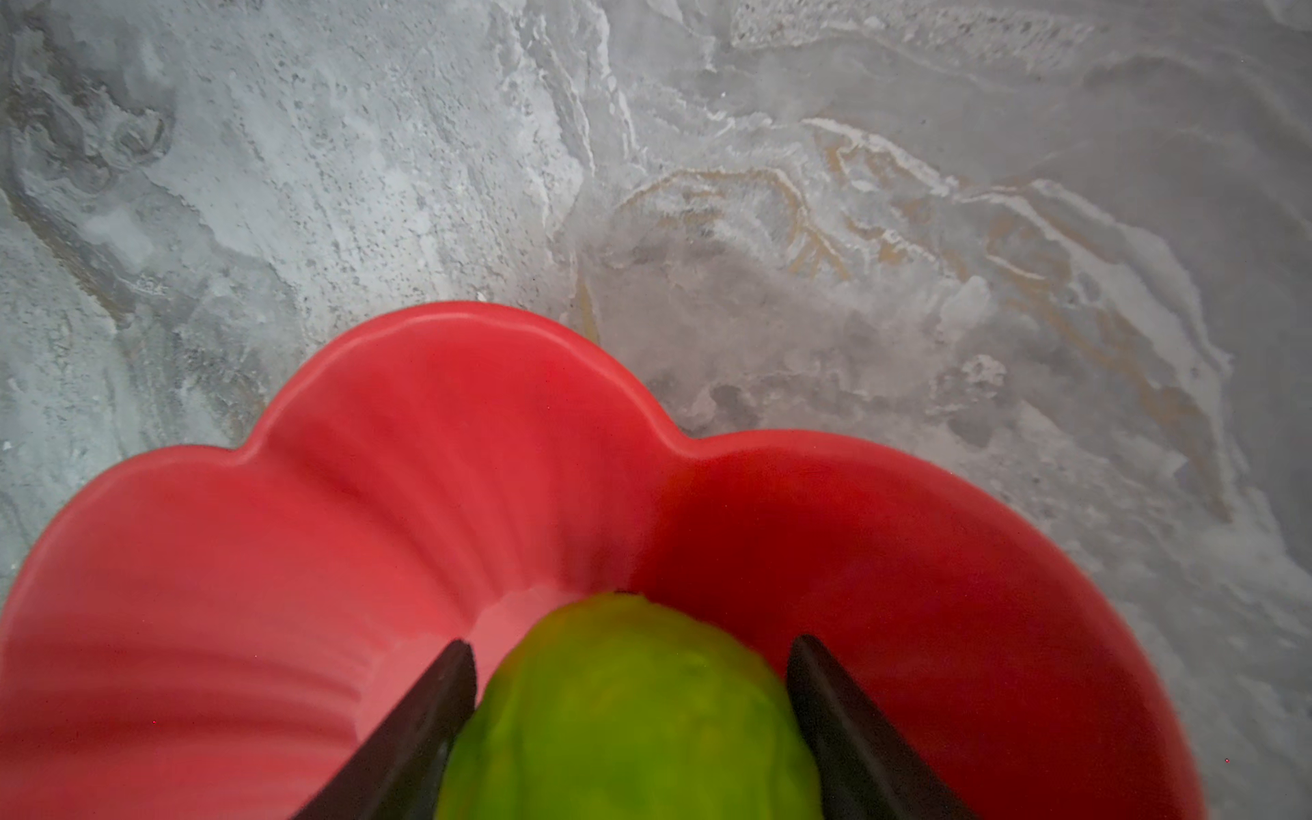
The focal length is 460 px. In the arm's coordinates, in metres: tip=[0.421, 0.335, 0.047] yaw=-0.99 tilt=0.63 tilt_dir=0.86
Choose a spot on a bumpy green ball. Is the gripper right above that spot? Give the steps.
Bumpy green ball: pixel (635, 715)
Where the gripper would land: (618, 663)
Offset right in the image ≈ 0.007 m
Offset up in the image ≈ 0.002 m
Image right, in the arm's axes = (cos(yaw), sin(yaw)) = (cos(-0.99), sin(-0.99)) = (0.549, -0.836)
Image up, in the arm's axes = (-sin(yaw), cos(yaw)) = (0.836, 0.549)
Move = offset right × image right + offset up × image up = 0.007 × (0.549, -0.836) + 0.002 × (0.836, 0.549) = (0.006, -0.005) m
Goal = tip + move = (0.421, 0.335) + (0.006, -0.005) = (0.427, 0.330) m
Distance to move = √(0.006² + (-0.005)²) = 0.008 m
Lined up (within 0.02 m)? 0.008 < 0.02, so yes
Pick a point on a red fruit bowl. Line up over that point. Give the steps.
Red fruit bowl: pixel (462, 476)
Where the gripper would land: (618, 663)
Offset right in the image ≈ -0.035 m
Offset up in the image ≈ 0.036 m
Image right, in the arm's axes = (cos(yaw), sin(yaw)) = (cos(-0.99), sin(-0.99)) = (0.549, -0.836)
Image up, in the arm's axes = (-sin(yaw), cos(yaw)) = (0.836, 0.549)
Move = offset right × image right + offset up × image up = -0.035 × (0.549, -0.836) + 0.036 × (0.836, 0.549) = (0.011, 0.049) m
Goal = tip + move = (0.421, 0.335) + (0.011, 0.049) = (0.432, 0.384) m
Distance to move = √(0.011² + 0.049²) = 0.050 m
Lined up before moving (within 0.02 m)? 0.050 ≥ 0.02, so no
